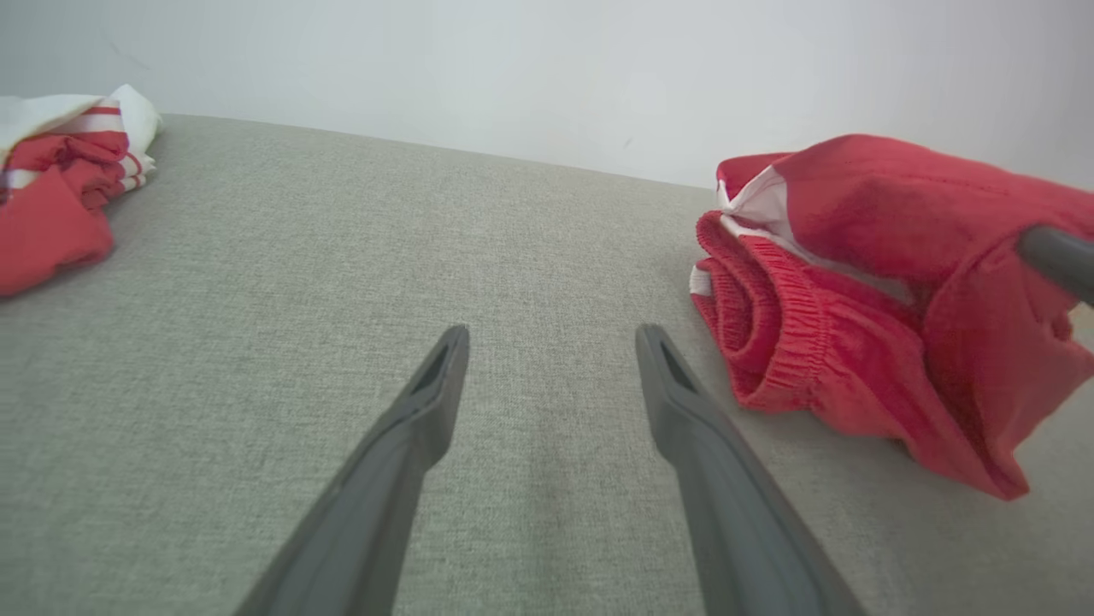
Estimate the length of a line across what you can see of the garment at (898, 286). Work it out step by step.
Real size ≈ 11.7 cm
Edges: (858, 434), (935, 152)
Size in the image = sqrt((935 - 858)^2 + (434 - 152)^2) = 292 px
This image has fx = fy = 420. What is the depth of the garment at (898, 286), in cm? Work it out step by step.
Distance from the camera = focal length * real size / size in the image = 420 * 11.7 / 292 = 16.8 cm
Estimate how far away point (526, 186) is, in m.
0.345
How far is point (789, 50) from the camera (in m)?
0.529
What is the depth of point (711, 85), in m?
0.545
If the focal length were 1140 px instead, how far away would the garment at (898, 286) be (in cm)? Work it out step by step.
Distance from the camera = focal length * real size / size in the image = 1140 * 11.7 / 292 = 45.7 cm
